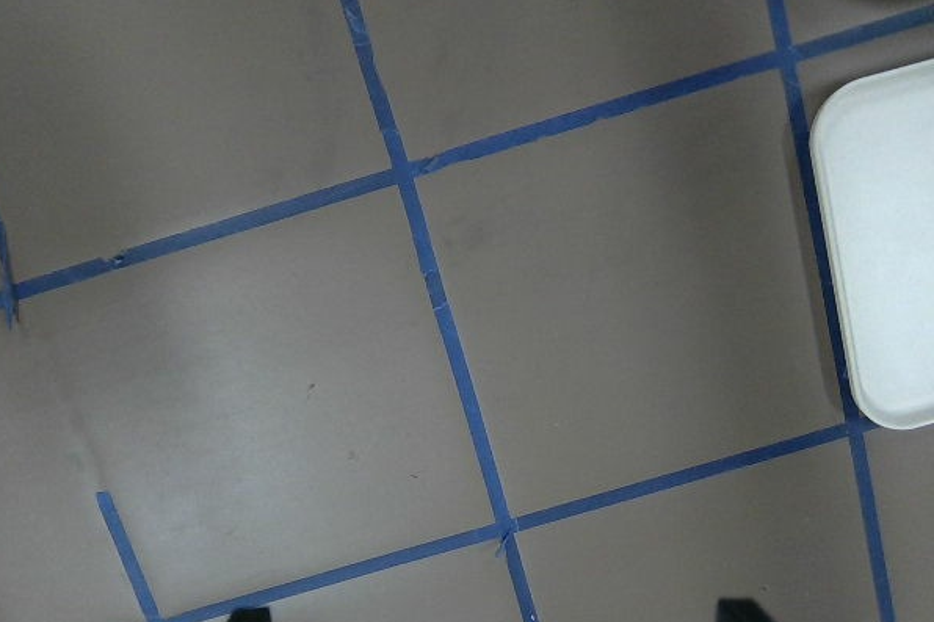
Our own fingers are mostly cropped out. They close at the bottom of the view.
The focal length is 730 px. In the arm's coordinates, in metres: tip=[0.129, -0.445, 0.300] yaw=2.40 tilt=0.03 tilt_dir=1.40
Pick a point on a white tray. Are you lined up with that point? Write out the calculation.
White tray: pixel (873, 130)
Spot straight below the gripper: (448, 383)
Error right in the image ≈ 0.261 m
Error up in the image ≈ 0.149 m
Image right, in the arm's axes = (cos(yaw), sin(yaw)) = (cos(2.40), sin(2.40)) = (-0.737, 0.675)
Image up, in the arm's axes = (-sin(yaw), cos(yaw)) = (-0.675, -0.737)
Move = error right × image right + error up × image up = 0.261 × (-0.737, 0.675) + 0.149 × (-0.675, -0.737) = (-0.293, 0.066) m
New position = tip + move = (0.129, -0.445) + (-0.293, 0.066) = (-0.164, -0.379) m
Distance to move = √((-0.293)² + 0.066²) = 0.300 m
Lined up (within 0.02 m)? 0.300 ≥ 0.02, so no
